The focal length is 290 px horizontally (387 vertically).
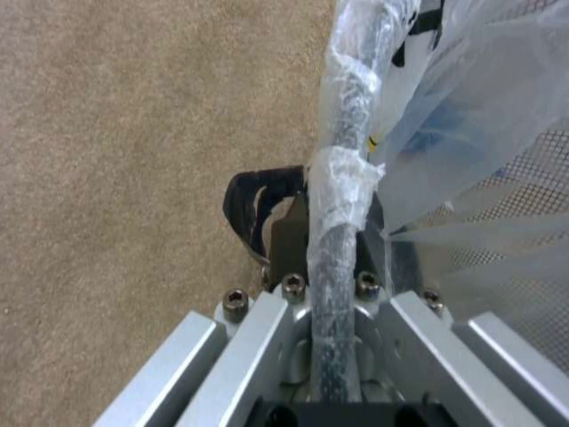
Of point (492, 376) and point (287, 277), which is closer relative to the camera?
point (492, 376)

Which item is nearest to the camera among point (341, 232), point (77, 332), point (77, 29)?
point (341, 232)

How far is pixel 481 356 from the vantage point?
0.256ft

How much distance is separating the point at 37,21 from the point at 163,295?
0.288m

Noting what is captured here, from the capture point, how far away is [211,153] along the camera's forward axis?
35.6cm

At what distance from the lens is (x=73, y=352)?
11.11 inches

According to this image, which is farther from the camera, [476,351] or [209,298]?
[209,298]

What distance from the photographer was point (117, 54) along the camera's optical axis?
0.352 metres

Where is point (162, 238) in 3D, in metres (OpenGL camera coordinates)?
(-0.138, -0.019, -0.324)

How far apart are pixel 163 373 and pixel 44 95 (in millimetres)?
368

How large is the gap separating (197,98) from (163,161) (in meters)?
0.076

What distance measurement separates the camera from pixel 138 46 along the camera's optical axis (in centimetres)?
36.1

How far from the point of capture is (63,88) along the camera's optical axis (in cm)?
32.6

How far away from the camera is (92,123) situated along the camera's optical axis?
32.6 centimetres

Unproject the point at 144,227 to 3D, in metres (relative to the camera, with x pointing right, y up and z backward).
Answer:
(-0.156, -0.010, -0.321)

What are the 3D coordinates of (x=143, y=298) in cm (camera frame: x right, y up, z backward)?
(-15.2, -6.7, -30.8)

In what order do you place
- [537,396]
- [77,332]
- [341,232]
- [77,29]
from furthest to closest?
[77,29] → [77,332] → [341,232] → [537,396]

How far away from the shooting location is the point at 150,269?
31.5 centimetres

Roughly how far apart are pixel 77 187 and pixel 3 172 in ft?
0.225

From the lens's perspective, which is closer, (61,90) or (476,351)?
(476,351)

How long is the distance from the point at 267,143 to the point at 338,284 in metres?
0.299

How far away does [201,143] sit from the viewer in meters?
0.355

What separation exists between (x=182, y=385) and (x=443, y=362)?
0.216 feet
